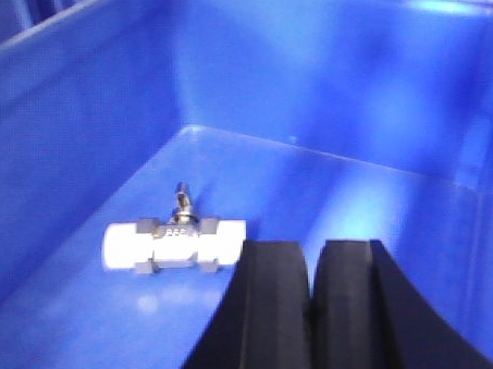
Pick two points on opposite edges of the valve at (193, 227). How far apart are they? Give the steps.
Real span ≈ 9.6 cm
Opposite edges: (106, 229), (245, 226)
Span in pixels = √((245 − 106)² + (229 − 226)²) = 139 px
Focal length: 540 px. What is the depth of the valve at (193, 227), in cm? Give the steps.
Distance = focal length × real span ÷ span in pixels = 540 × 9.6 ÷ 139 = 37.3 cm
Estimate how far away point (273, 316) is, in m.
0.092
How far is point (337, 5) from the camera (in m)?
0.422
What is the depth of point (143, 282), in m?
0.375
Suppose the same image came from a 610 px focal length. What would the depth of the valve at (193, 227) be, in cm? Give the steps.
Distance = focal length × real span ÷ span in pixels = 610 × 9.6 ÷ 139 = 42.1 cm
